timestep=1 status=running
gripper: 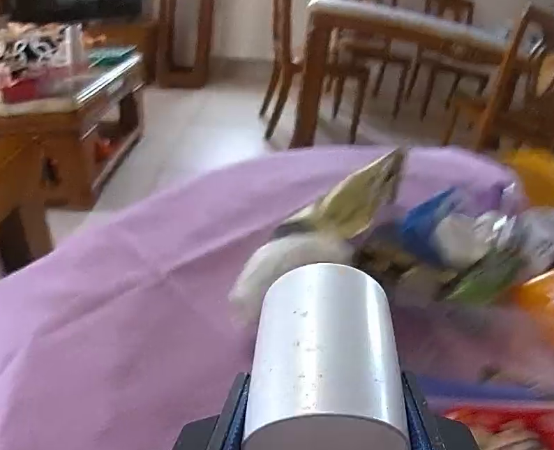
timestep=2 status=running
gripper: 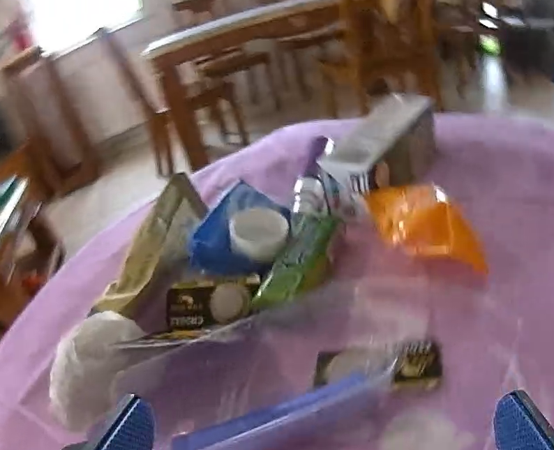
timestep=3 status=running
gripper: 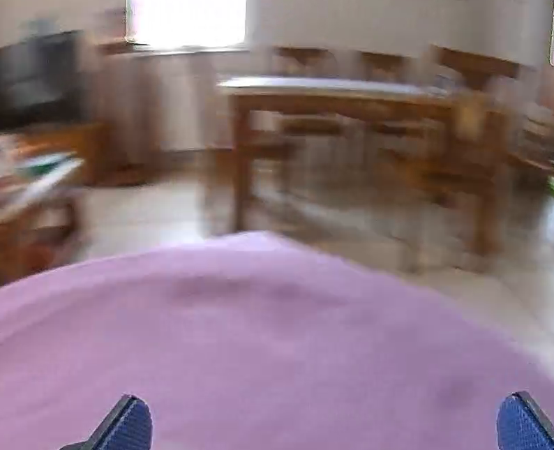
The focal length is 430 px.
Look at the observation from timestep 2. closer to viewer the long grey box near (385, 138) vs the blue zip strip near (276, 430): The blue zip strip
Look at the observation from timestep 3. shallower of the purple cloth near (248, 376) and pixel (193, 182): The purple cloth near (248, 376)
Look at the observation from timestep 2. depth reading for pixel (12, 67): 2423mm
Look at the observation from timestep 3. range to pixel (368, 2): 3040mm
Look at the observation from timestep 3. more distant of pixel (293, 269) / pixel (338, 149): Pixel (338, 149)
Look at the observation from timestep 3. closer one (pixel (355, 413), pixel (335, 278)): Pixel (355, 413)
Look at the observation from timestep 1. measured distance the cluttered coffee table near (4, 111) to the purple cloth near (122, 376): 1589mm
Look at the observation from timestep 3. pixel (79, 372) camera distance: 241mm
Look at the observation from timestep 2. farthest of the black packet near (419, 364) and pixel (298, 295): Pixel (298, 295)
